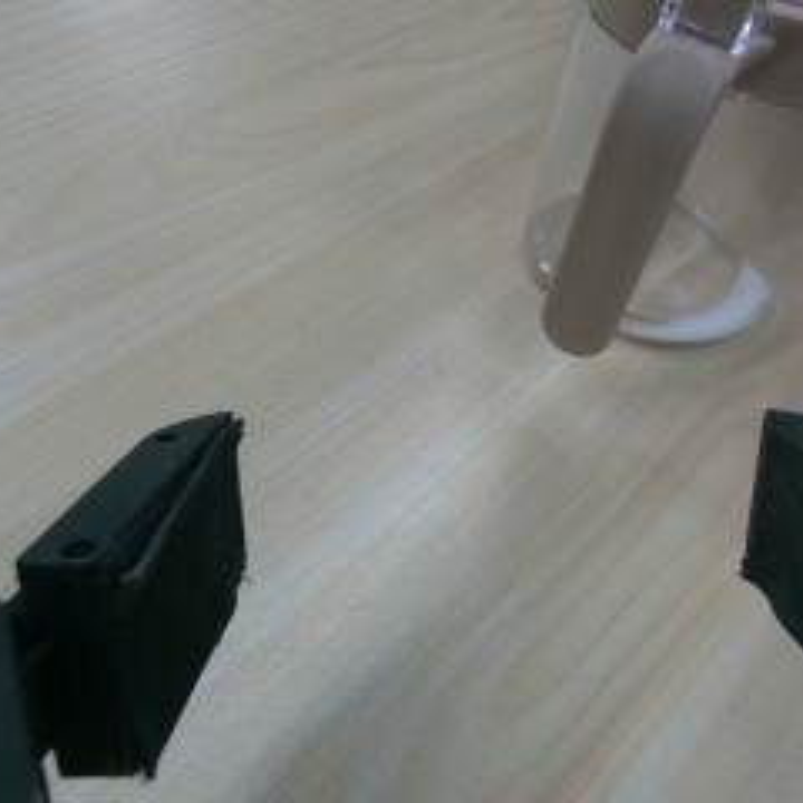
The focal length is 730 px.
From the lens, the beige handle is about 5.0 inches away.
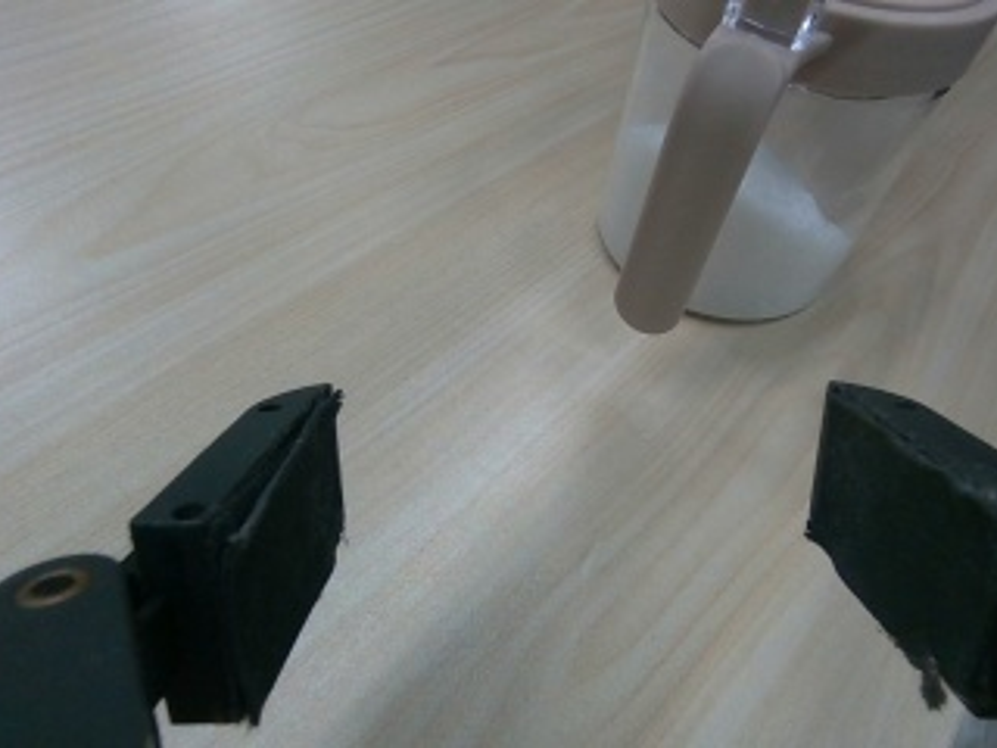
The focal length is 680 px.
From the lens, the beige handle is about 4.9 inches away.
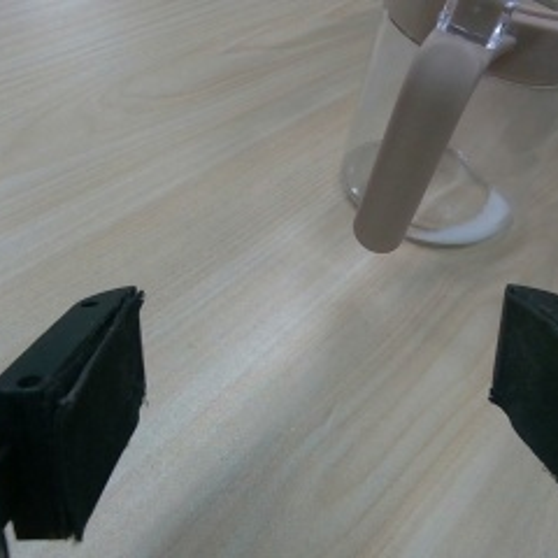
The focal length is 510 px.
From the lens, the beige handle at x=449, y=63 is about 5.1 inches away.
